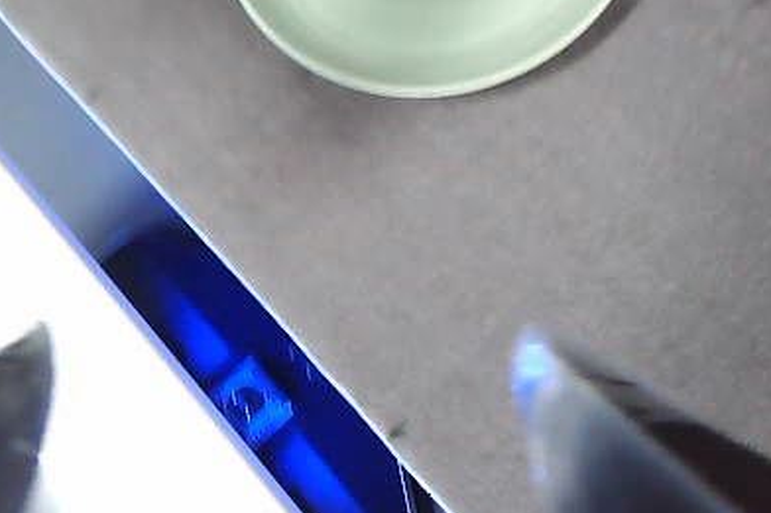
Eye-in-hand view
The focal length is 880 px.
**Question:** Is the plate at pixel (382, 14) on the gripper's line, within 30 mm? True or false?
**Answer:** False

